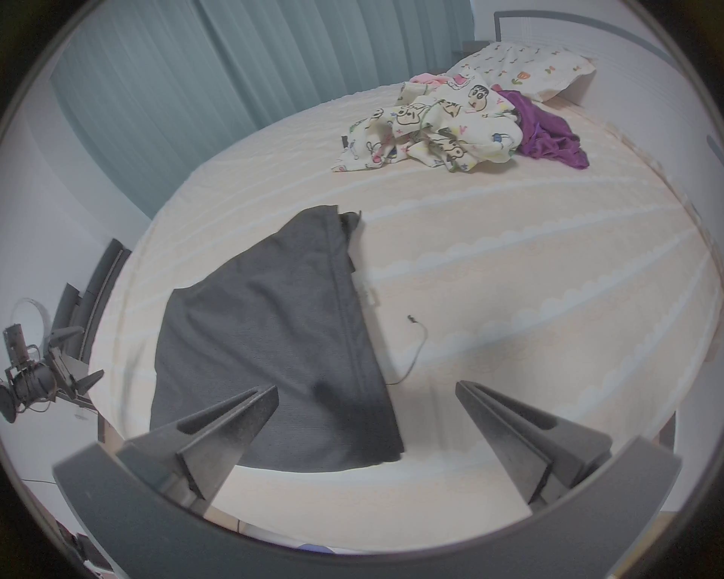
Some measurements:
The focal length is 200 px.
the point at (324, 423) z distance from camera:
11.6 centimetres
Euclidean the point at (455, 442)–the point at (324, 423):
8.7 centimetres
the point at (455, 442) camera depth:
9.8 centimetres
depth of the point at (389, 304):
15.9 centimetres
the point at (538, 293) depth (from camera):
12.8 centimetres
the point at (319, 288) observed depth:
16.1 centimetres
